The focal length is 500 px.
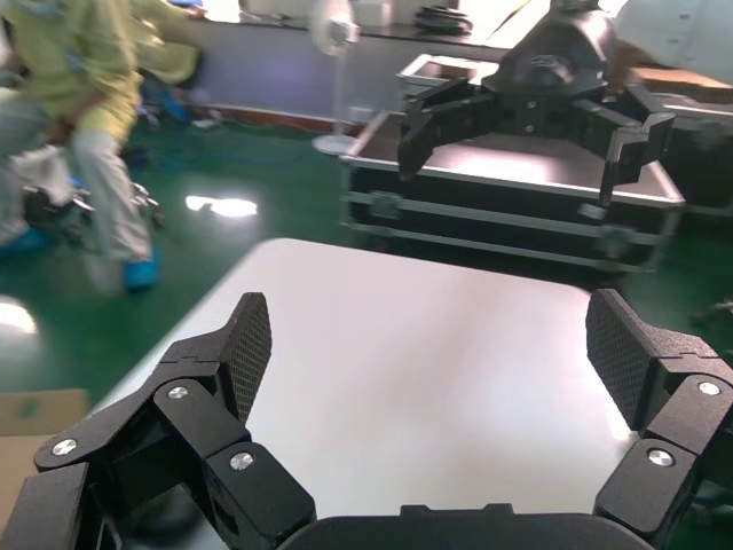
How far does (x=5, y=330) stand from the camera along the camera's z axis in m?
1.890

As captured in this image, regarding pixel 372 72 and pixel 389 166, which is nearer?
pixel 389 166

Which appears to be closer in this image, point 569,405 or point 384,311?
point 569,405

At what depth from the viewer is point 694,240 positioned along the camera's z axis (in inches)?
98.93

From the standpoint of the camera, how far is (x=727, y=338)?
1.879 m

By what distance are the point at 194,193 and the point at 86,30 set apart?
1153 millimetres

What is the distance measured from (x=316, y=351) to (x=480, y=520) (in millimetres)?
594

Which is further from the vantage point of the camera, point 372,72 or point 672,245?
point 372,72

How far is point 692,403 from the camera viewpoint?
3.77 inches

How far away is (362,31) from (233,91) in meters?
1.203

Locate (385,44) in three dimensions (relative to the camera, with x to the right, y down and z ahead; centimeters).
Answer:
(13.0, -156.5, 338.3)

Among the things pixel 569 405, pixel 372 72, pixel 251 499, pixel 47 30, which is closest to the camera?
pixel 251 499

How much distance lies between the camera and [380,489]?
0.487m

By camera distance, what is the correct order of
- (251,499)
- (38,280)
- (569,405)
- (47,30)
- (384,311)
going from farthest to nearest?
(38,280), (47,30), (384,311), (569,405), (251,499)

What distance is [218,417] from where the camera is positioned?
0.325 ft

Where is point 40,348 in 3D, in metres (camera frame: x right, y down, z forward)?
(-1.148, 0.262, 1.811)

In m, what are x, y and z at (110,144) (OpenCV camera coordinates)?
(-0.948, -0.482, 1.902)

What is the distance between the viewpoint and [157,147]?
11.627 ft

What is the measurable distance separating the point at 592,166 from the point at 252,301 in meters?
2.207

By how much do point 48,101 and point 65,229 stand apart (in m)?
0.783

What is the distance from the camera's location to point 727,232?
2.583 metres

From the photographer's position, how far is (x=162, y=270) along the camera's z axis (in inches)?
88.21

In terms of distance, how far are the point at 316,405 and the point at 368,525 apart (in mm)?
527
